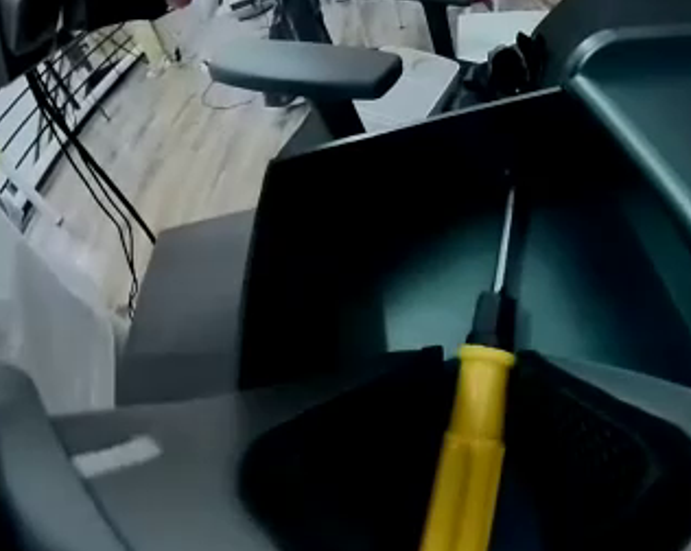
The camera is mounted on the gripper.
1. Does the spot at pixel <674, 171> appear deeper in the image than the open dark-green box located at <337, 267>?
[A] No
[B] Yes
A
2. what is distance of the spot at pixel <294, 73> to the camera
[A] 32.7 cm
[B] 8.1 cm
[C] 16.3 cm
A
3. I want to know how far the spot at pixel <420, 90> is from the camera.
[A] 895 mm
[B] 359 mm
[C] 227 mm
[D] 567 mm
D
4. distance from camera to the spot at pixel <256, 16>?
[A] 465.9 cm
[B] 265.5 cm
B
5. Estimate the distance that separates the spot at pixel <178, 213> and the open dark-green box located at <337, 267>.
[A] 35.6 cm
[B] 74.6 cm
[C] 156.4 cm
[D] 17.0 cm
C
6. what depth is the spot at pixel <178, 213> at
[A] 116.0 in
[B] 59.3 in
B
